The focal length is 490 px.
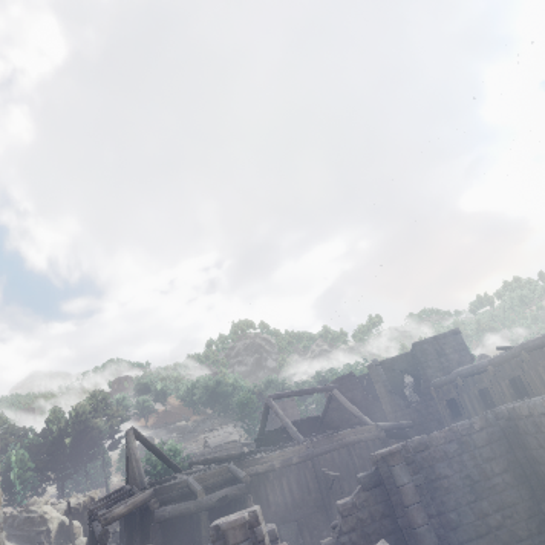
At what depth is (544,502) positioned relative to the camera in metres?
18.3

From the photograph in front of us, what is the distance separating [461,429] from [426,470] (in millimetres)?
1970

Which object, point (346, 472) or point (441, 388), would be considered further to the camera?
point (346, 472)

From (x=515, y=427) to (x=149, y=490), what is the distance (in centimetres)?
1747

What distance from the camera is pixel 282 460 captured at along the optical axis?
95.7ft

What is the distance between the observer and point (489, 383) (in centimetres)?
2538

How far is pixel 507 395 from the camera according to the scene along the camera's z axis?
24.7m

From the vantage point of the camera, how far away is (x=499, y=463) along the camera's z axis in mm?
18974

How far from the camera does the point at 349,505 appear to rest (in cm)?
1859

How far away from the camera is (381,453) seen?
18822 mm

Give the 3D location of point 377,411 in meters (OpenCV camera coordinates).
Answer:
(9.82, 12.82, 50.28)

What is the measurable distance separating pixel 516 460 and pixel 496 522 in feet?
7.08

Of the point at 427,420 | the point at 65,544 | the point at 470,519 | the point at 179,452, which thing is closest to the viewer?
the point at 470,519

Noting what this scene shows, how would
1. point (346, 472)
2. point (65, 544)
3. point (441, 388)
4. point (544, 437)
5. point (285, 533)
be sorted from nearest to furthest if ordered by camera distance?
point (544, 437) → point (441, 388) → point (346, 472) → point (285, 533) → point (65, 544)

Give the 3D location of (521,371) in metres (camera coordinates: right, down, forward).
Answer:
(11.08, 4.22, 23.64)

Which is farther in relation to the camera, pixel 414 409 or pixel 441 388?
pixel 414 409

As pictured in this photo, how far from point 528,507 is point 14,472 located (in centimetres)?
6898

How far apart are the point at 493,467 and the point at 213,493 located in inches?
513

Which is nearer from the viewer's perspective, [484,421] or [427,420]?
[484,421]

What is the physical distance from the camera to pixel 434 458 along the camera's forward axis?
62.5 ft

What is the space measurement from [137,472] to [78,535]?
2416 cm

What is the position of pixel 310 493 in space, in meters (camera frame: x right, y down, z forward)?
(1.89, 11.72, 29.02)

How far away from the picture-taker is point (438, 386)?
1117 inches
